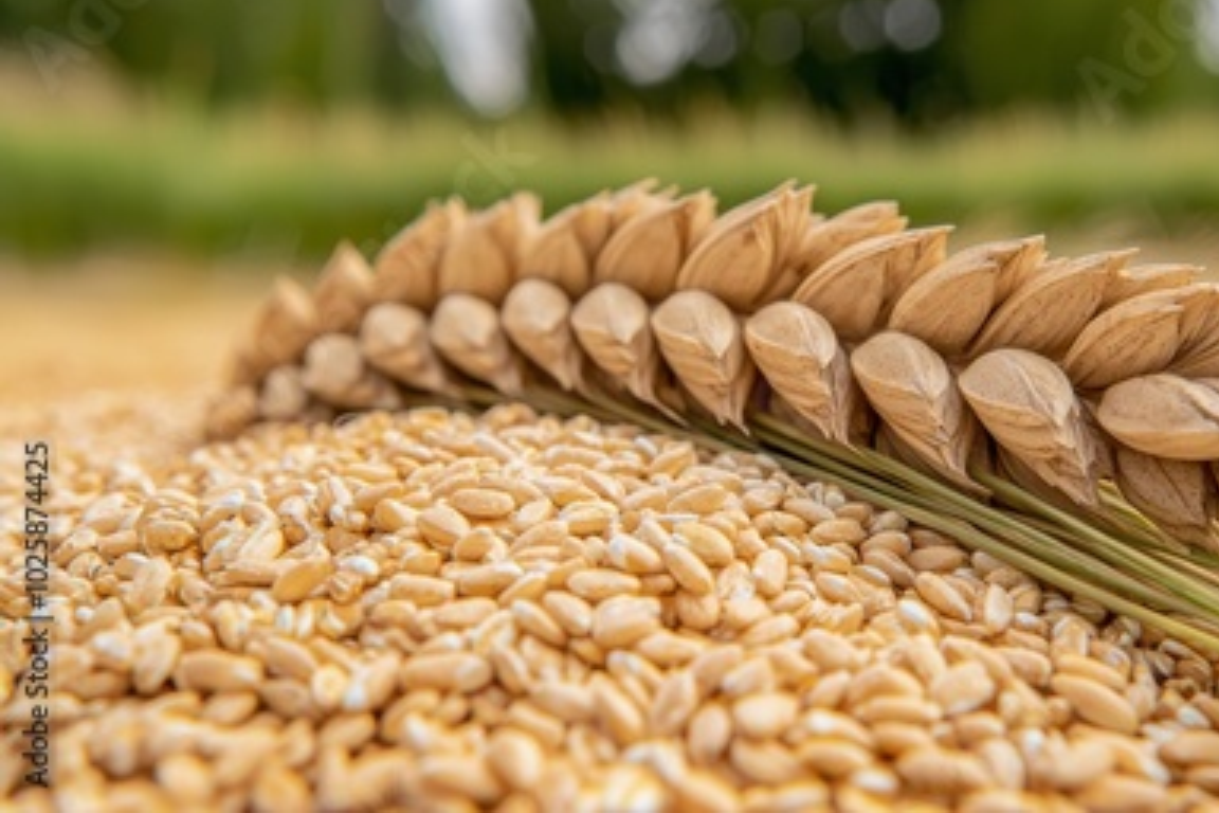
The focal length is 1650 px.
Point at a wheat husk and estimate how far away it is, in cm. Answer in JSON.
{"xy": [1179, 420], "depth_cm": 11.7}
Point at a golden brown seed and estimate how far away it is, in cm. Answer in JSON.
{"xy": [963, 293], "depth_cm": 12.7}
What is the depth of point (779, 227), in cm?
14.0
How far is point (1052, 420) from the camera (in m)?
0.119
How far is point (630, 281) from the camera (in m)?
0.151
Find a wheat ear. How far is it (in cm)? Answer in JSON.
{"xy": [855, 347], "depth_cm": 13.4}
